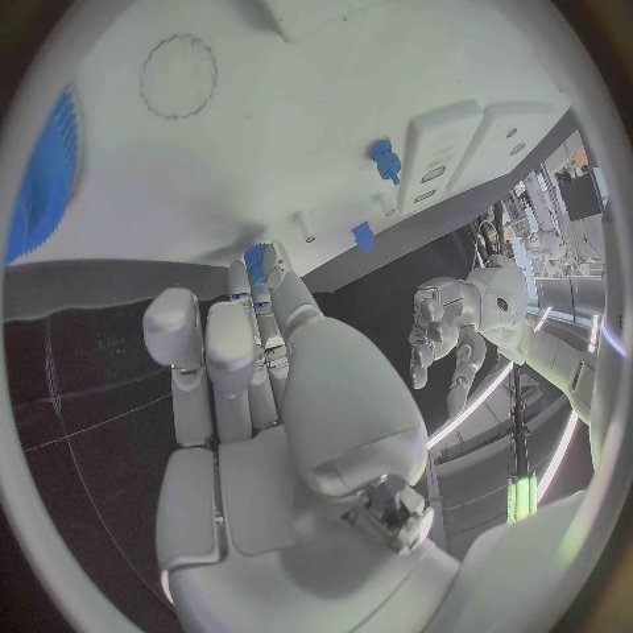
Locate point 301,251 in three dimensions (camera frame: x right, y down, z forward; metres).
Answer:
(-0.011, -0.058, 0.193)

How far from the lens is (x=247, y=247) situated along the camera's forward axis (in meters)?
0.134

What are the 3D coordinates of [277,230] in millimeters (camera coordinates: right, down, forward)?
(-26, -54, 132)

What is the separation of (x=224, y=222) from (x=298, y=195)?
48 millimetres

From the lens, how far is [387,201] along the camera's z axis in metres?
0.136

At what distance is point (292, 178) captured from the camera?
0.287 feet

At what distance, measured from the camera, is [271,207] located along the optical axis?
0.103 m

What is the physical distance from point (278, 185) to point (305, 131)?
3.1cm

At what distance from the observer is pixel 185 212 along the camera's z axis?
7.1 cm

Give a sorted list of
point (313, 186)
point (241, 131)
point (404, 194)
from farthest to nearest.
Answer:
point (404, 194), point (313, 186), point (241, 131)

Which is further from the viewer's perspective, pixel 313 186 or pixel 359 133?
pixel 313 186

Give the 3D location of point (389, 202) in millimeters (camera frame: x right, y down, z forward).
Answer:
(69, -80, 136)

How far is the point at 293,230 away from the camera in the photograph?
0.143 meters

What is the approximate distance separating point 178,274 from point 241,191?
8.3cm

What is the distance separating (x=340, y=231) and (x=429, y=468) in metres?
2.727

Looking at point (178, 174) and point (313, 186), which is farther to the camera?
point (313, 186)

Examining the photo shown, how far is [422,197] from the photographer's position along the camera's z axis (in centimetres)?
14.8

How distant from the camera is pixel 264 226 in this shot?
11.8cm

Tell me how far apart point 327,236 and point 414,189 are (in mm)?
97

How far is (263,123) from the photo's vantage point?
0.052m

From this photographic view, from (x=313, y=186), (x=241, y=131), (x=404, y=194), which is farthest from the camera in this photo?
(x=404, y=194)

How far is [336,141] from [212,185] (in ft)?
0.207

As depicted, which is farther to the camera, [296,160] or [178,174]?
[296,160]
